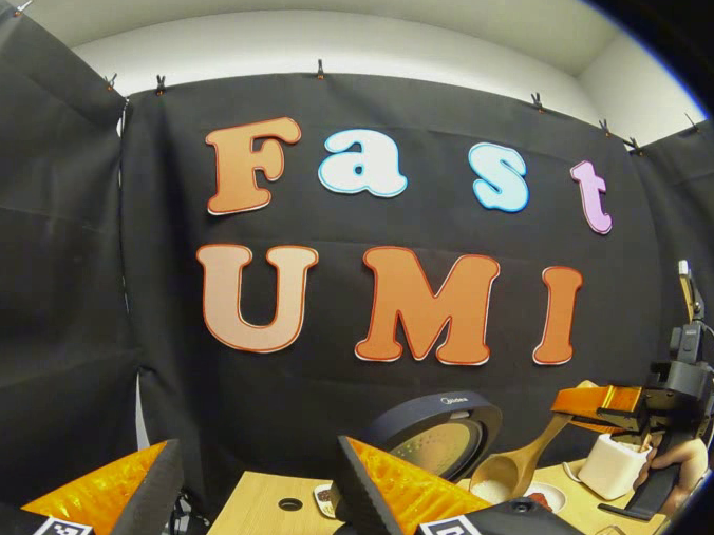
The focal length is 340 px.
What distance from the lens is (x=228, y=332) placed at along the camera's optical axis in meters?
0.82

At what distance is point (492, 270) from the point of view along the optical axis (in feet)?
2.81

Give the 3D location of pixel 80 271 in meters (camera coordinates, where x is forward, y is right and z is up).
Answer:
(0.592, -0.630, 0.007)

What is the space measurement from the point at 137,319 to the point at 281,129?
0.75 m

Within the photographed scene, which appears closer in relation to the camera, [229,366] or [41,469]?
[41,469]

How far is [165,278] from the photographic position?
2.709 feet

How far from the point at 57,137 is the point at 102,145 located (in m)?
0.21

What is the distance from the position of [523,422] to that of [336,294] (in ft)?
2.33

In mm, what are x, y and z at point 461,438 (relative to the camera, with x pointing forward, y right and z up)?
(393, 161, -248)

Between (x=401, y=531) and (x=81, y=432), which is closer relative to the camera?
(x=401, y=531)

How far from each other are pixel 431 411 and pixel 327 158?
758mm

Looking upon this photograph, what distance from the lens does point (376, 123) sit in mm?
906

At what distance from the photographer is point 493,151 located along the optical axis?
916 millimetres

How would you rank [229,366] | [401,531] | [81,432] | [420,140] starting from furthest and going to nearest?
[420,140], [229,366], [81,432], [401,531]

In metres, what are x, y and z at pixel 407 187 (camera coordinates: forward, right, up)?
(0.881, 0.144, 0.240)

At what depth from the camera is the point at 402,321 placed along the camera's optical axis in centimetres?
82.8

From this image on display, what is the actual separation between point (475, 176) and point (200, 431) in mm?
1195

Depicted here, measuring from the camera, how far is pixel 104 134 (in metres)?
0.72

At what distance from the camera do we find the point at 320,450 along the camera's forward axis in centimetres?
79.6

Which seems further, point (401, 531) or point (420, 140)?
point (420, 140)

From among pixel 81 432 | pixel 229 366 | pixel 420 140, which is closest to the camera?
pixel 81 432

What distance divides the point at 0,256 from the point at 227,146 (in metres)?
0.69

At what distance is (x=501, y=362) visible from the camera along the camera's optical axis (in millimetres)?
837
